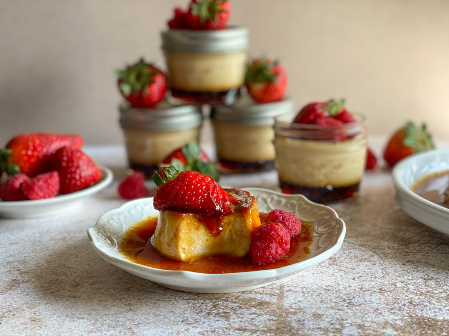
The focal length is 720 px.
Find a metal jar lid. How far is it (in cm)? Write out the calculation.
Pixel: (205, 40)
Edges: (162, 41), (247, 39)
Apparent span = sqrt((247 - 162)^2 + (41 - 39)^2) = 85 px
Real span ≈ 7.4 cm
Distance = focal length * real span / apparent span = 720 * 7.4 / 85 = 62.7 cm
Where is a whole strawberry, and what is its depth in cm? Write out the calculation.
Pixel: (189, 193)
Edges: (152, 179), (229, 203)
Apparent span = sqrt((229 - 152)^2 + (203 - 179)^2) = 81 px
Real span ≈ 4.8 cm
Distance = focal length * real span / apparent span = 720 * 4.8 / 81 = 42.7 cm
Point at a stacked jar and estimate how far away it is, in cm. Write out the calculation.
Pixel: (158, 132)
Edges: (126, 148), (200, 112)
Apparent span = sqrt((200 - 126)^2 + (148 - 112)^2) = 82 px
Real span ≈ 7.3 cm
Distance = focal length * real span / apparent span = 720 * 7.3 / 82 = 64.1 cm
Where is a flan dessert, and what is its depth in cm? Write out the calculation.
Pixel: (208, 231)
Edges: (152, 242), (260, 219)
Apparent span = sqrt((260 - 152)^2 + (242 - 219)^2) = 110 px
Real span ≈ 6.7 cm
Distance = focal length * real span / apparent span = 720 * 6.7 / 110 = 43.9 cm
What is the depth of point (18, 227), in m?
0.53
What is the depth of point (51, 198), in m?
0.53
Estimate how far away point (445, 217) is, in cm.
45.2
